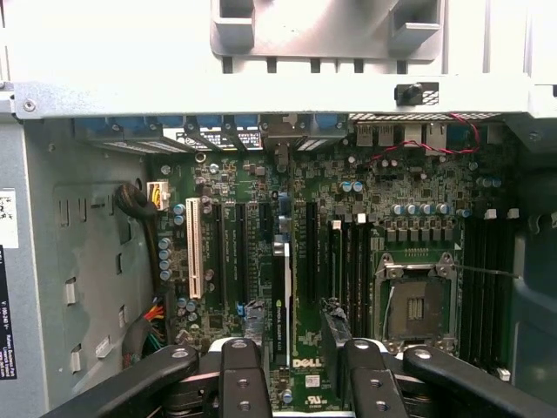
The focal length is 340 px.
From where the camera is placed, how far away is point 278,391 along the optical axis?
1.042 feet

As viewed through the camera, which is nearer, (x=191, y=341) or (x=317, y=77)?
(x=317, y=77)

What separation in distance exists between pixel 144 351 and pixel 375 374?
0.800ft

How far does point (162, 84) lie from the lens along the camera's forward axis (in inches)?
5.72

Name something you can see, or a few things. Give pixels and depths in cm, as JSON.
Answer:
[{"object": "gpu", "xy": [280, 297], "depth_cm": 23.3}, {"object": "motherboard", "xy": [348, 226], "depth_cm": 29.5}]

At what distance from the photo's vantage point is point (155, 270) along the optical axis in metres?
0.30

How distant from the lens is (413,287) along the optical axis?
310 mm

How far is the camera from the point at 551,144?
0.23m

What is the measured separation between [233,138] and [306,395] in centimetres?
25.0

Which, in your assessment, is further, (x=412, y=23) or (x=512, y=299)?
(x=512, y=299)

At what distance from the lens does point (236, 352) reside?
10.1cm

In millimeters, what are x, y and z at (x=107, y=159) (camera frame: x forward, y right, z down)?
(228, -114, -36)

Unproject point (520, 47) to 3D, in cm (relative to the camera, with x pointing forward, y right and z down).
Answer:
(31.1, 22.3, -15.2)

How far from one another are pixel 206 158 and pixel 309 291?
0.15 meters

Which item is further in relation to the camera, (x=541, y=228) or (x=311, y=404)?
(x=311, y=404)

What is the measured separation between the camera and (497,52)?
0.31 m

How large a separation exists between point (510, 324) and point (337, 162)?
8.71 inches

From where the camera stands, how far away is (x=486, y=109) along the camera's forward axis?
150 mm
